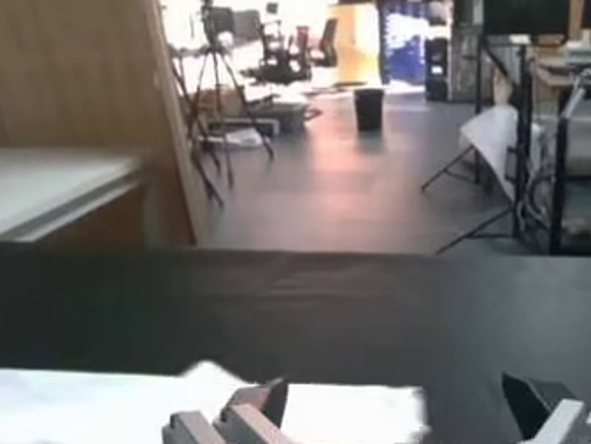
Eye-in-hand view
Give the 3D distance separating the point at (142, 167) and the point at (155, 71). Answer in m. 0.21 metres
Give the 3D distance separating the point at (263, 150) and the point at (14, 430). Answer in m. 4.48 metres
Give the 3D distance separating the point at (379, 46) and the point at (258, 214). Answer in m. 3.74 metres
